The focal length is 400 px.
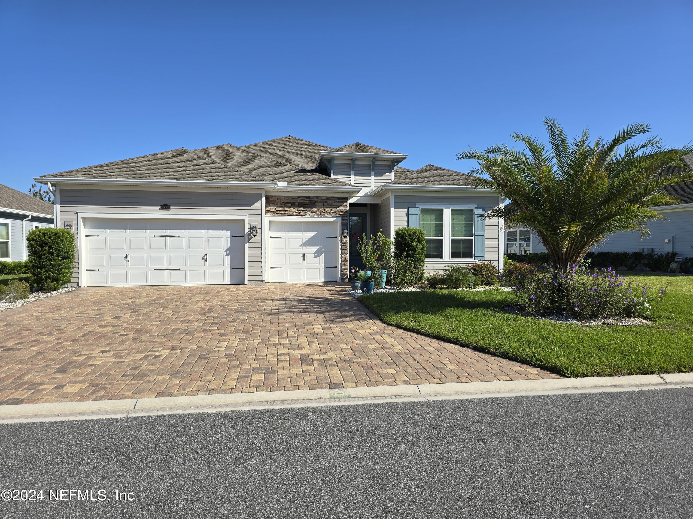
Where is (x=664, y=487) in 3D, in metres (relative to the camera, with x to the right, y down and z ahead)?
(2.11, 1.52, 2.68)

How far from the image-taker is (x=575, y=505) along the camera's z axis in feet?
8.17

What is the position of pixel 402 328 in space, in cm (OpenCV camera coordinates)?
(106, 129, 757)

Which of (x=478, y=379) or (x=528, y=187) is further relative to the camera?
(x=528, y=187)

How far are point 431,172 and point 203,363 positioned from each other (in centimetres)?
1356

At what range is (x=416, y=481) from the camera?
2746 mm

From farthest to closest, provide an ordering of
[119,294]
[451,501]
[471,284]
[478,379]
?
[471,284]
[119,294]
[478,379]
[451,501]

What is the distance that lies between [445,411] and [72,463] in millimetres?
3180

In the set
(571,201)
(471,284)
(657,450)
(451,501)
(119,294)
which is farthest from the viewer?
(471,284)

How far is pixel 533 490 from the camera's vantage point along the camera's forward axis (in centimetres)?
264

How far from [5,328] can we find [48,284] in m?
4.90

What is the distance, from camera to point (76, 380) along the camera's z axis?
4.79 metres

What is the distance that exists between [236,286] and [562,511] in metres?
11.8

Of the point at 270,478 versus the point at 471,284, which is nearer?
the point at 270,478

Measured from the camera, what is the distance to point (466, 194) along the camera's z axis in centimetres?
1531

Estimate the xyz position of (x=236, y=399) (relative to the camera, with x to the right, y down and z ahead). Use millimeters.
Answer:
(-1163, 1488, 4266)

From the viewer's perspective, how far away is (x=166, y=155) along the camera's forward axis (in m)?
15.0

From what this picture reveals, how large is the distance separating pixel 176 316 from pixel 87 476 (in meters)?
6.01

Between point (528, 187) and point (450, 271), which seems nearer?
point (528, 187)

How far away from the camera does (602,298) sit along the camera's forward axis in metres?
7.84

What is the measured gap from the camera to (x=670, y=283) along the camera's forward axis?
1338 centimetres

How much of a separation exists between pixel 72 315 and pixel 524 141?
34.3 ft

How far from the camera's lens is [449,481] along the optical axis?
9.00ft
